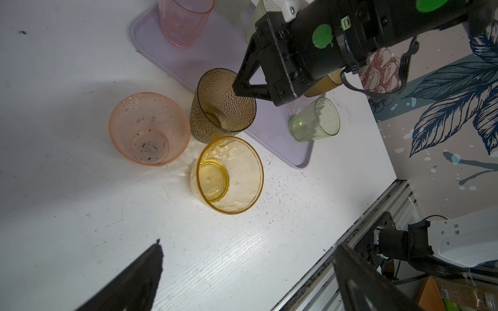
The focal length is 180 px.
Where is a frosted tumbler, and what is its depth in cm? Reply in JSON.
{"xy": [184, 15], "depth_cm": 23.3}
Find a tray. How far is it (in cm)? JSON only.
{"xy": [189, 66], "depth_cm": 29.8}
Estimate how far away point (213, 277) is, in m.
0.251
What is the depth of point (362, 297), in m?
0.077
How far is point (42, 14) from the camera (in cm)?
21.6
